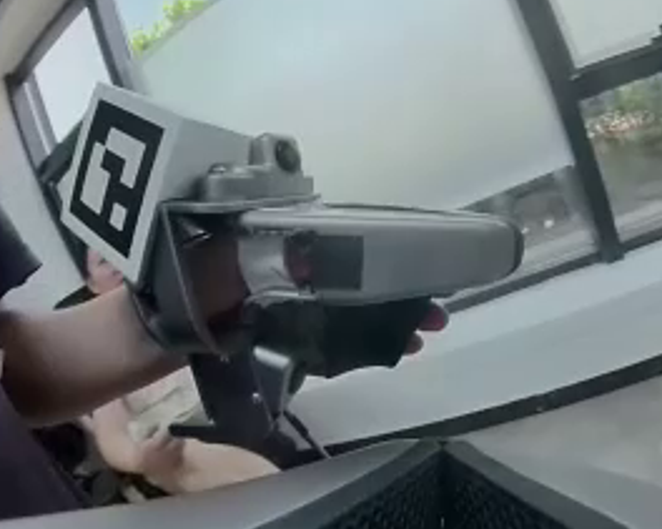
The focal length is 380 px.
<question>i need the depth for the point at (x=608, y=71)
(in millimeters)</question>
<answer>951 millimeters</answer>
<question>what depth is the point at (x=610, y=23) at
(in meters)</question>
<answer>0.91 meters</answer>
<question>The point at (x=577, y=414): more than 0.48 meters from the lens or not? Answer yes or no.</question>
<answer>yes</answer>
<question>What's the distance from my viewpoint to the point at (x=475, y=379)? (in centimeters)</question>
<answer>126 centimeters</answer>
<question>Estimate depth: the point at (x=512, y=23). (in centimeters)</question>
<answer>104 centimeters</answer>
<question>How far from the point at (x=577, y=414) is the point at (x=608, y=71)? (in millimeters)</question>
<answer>1224 millimeters</answer>
